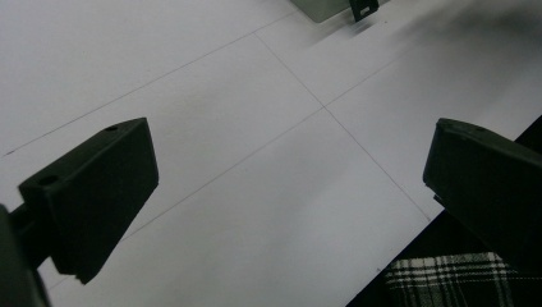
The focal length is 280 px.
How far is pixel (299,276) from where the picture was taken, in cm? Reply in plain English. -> Looking through the camera, pixel (299,276) is about 16.3 centimeters away.
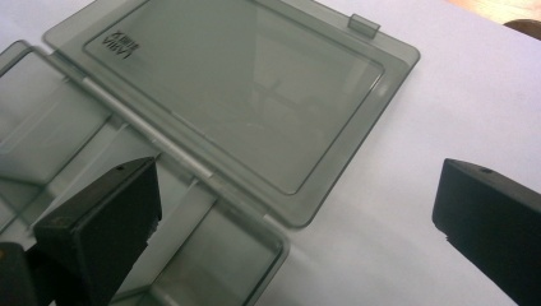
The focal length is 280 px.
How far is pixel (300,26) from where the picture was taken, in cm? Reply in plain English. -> Looking through the camera, pixel (300,26) is about 19.9 centimeters away.
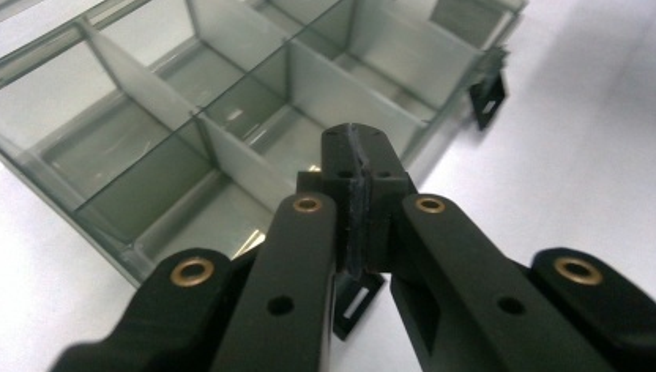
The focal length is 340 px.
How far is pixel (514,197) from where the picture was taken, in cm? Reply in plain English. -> Looking through the camera, pixel (514,197) is about 16.4 centimeters away.
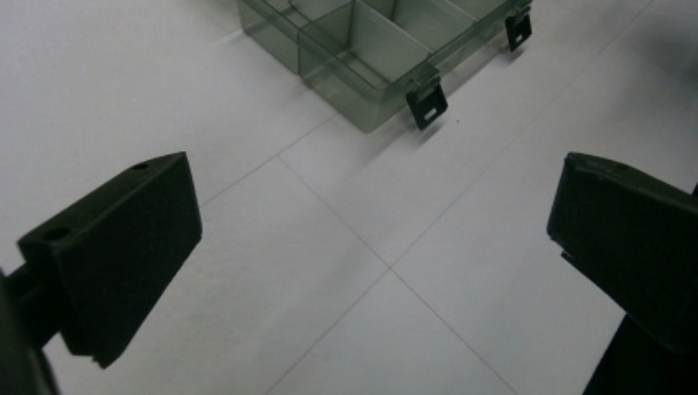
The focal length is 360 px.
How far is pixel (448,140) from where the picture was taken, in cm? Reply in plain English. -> Looking through the camera, pixel (448,140) is about 23.5 centimeters away.
